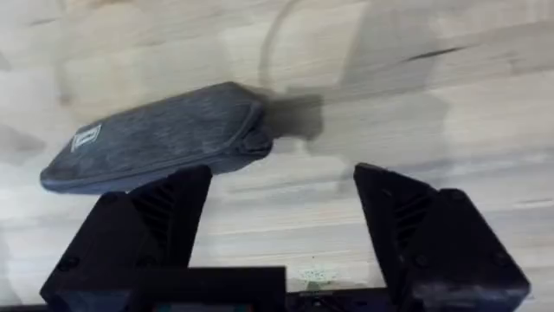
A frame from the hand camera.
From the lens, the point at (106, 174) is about 0.29 meters away.
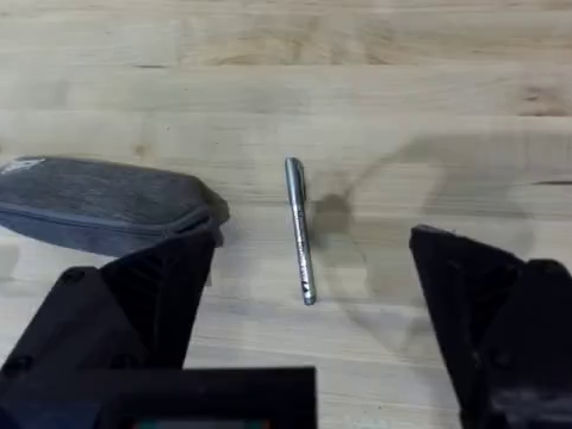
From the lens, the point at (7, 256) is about 0.50 meters away.
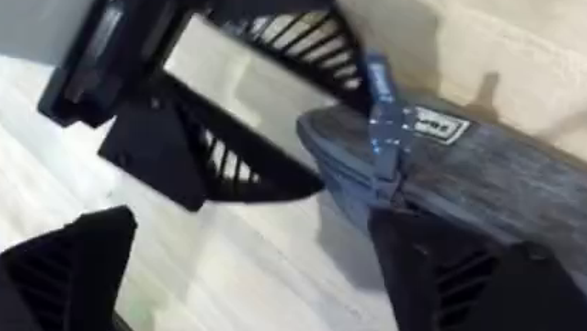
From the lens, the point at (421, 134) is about 0.24 meters away.
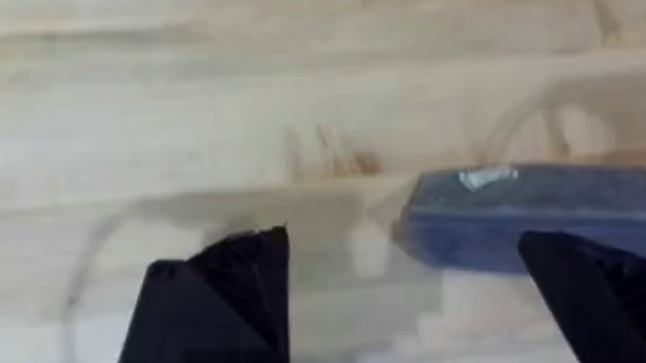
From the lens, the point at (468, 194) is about 0.37 meters away.
